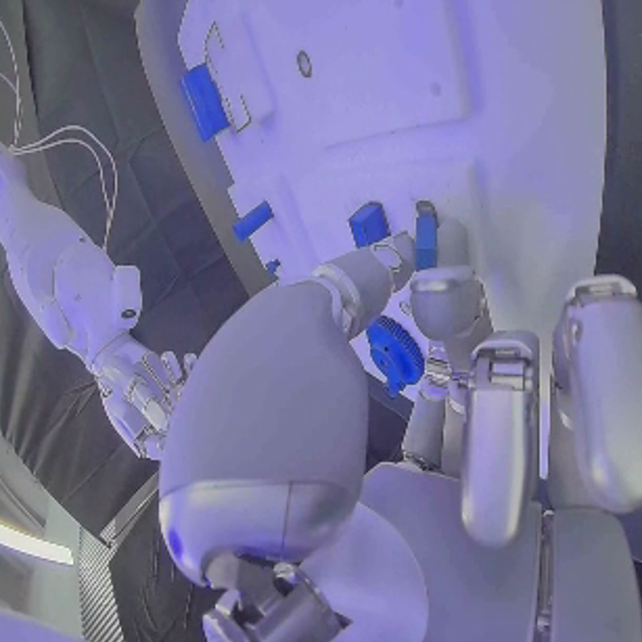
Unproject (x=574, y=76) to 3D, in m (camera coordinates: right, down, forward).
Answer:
(0.072, -0.061, 0.049)

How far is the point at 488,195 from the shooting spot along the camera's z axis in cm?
9.8

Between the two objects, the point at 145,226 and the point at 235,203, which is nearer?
the point at 235,203

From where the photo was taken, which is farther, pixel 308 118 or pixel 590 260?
pixel 308 118

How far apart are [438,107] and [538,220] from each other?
0.053 m

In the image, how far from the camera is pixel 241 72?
169 mm

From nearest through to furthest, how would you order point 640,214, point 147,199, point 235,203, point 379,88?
point 640,214, point 379,88, point 235,203, point 147,199

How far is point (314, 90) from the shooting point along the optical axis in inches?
5.44

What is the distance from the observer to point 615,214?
6.0cm

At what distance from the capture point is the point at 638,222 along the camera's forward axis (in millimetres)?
54

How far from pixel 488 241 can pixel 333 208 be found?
4.54 inches

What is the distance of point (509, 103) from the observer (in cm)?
7.1

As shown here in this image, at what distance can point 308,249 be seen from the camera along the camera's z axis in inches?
10.47

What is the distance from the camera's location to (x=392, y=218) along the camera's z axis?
14.5 centimetres

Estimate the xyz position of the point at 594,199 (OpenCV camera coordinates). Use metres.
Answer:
(0.092, -0.034, 0.062)

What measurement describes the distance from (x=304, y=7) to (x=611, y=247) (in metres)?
0.165

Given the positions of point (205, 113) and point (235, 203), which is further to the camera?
point (235, 203)

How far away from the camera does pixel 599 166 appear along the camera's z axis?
5.6cm

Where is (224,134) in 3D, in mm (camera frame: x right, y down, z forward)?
(-118, -167, 298)

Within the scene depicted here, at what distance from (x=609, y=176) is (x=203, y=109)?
0.306 metres

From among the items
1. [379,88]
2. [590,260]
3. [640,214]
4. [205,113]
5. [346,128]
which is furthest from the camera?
[205,113]

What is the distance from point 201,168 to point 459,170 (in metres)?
0.501

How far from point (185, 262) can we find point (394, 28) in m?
1.162
